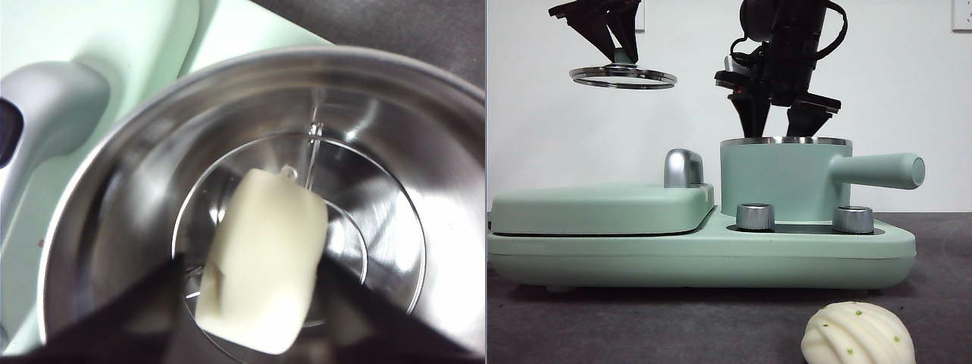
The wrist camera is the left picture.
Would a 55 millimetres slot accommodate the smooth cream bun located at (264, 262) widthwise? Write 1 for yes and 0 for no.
1

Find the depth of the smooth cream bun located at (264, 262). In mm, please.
I'd say 108 millimetres.

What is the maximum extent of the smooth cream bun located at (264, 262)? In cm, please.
Probably 5.9 centimetres.

